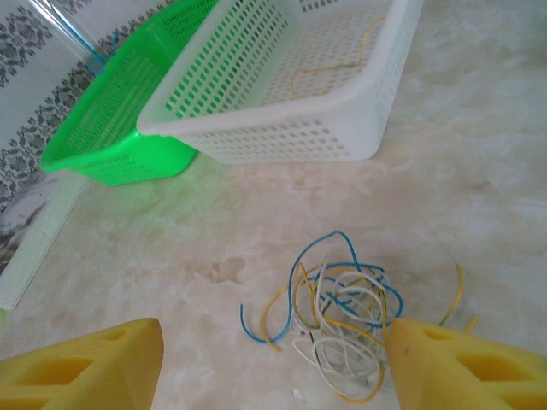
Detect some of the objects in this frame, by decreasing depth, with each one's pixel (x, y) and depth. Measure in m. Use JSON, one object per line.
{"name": "blue wire", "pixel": [102, 60], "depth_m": 0.775}
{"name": "green plastic basket", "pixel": [100, 140], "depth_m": 0.560}
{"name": "white plastic basket", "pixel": [259, 80], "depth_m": 0.455}
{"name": "yellow wire", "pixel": [337, 271], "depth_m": 0.256}

